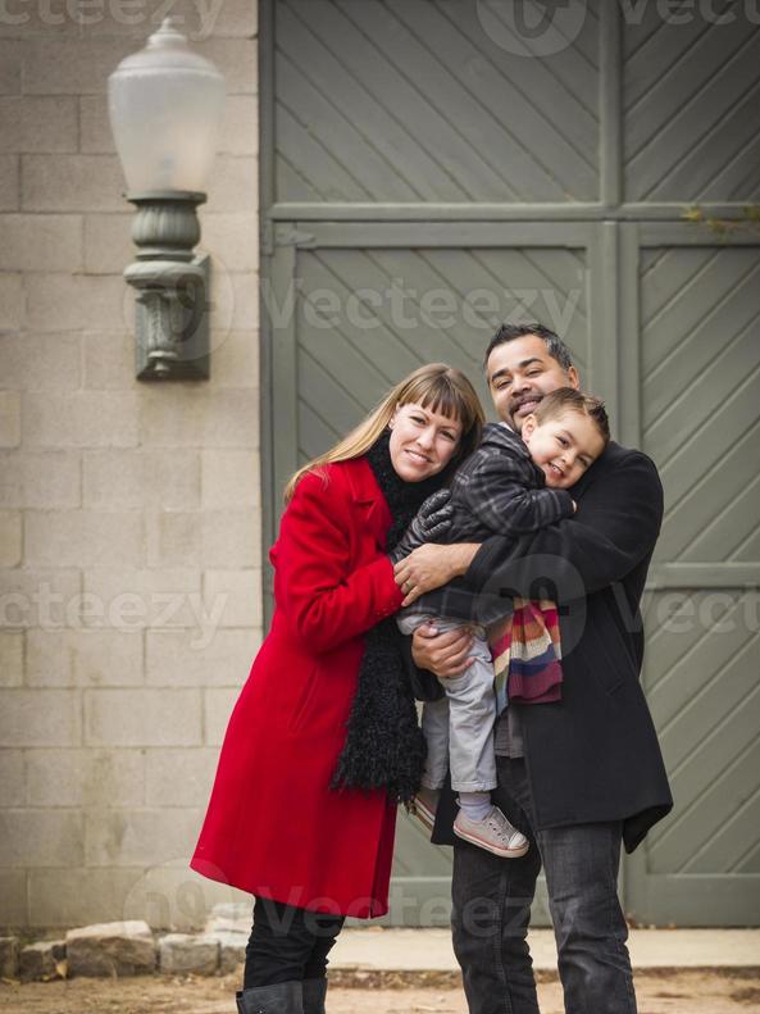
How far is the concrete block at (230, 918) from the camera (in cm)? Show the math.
Endpoints: (204, 924), (251, 924)
Physical size ≈ 17.5 cm
Apparent size = 251 - 204 = 47 px
Focal length ≈ 1770 px
Distance = focal length × physical size / apparent size = 1770 × 17.5 / 47 = 659.0 cm
